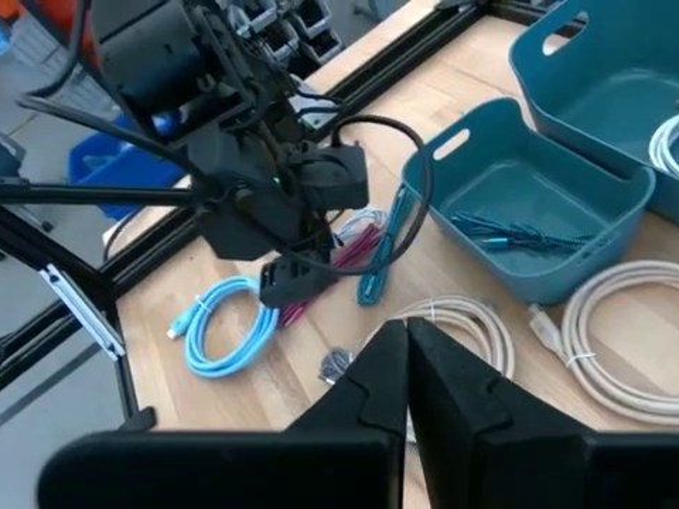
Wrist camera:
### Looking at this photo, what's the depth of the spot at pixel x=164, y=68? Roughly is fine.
Its depth is about 27 cm.

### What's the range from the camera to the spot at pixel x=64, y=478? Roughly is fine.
The spot at pixel x=64, y=478 sits about 4 cm away.

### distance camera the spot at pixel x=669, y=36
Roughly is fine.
47 cm.

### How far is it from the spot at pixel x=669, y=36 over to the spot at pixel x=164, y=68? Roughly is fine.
Roughly 51 cm in a straight line.

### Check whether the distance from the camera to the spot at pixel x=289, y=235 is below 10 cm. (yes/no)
No

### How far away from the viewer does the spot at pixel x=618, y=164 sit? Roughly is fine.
It's about 38 cm away.

